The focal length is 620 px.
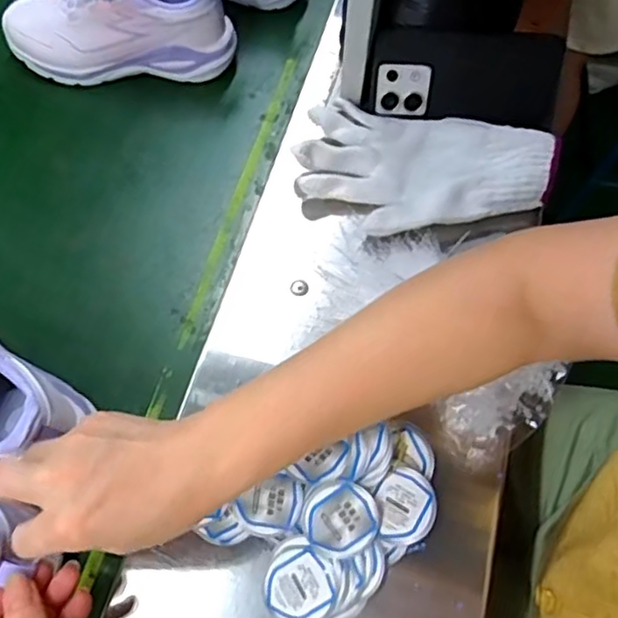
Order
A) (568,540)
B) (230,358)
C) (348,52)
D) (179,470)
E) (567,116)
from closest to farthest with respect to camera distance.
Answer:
(179,470) < (568,540) < (230,358) < (348,52) < (567,116)

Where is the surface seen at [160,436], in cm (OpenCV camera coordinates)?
(-8.2, 7.0, 34.4)

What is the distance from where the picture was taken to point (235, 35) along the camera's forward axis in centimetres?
61.8

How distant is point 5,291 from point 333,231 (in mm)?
281

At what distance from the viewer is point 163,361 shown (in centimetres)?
49.6

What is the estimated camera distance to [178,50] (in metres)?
0.59

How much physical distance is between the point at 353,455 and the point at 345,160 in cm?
25.7

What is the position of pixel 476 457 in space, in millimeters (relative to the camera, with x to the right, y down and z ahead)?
(117, 104, 435)

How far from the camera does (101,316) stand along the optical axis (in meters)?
0.51

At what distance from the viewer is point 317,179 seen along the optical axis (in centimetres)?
51.8

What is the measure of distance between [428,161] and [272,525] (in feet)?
1.07

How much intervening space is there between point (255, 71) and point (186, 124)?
0.313 ft

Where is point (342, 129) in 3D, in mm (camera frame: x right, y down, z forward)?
(30, -157, 546)

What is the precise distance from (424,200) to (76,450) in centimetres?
33.8

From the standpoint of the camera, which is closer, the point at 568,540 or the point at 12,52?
the point at 568,540

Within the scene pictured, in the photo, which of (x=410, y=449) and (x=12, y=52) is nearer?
(x=410, y=449)

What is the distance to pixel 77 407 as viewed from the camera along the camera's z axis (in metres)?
0.44

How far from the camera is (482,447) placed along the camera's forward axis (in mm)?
434

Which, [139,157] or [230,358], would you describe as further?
[139,157]

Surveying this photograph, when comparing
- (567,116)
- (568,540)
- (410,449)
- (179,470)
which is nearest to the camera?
(179,470)

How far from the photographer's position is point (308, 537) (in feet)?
1.32

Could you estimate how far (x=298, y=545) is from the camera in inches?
15.97

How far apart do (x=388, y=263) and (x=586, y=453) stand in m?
0.25
